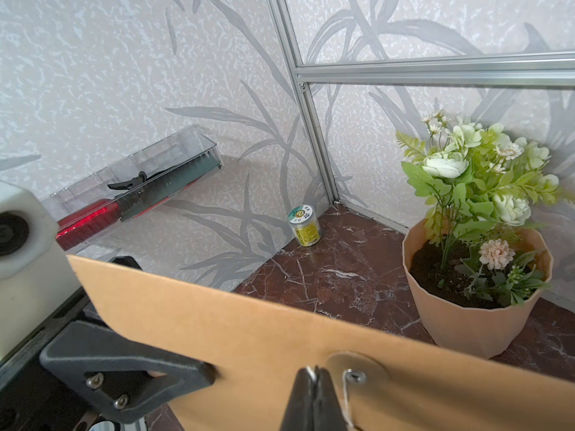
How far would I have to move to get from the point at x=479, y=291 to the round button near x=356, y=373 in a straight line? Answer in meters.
0.397 meters.

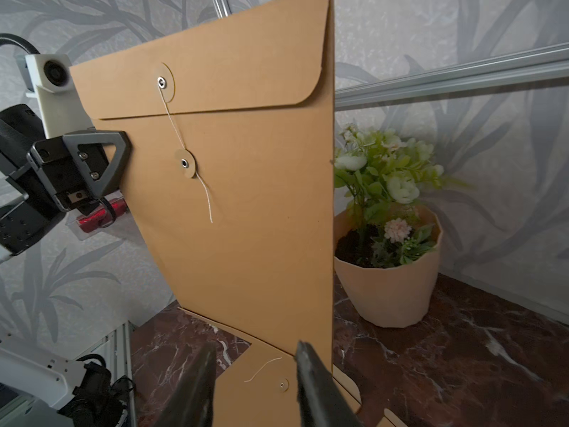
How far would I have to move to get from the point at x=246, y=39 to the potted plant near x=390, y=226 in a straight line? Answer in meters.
0.408 meters.

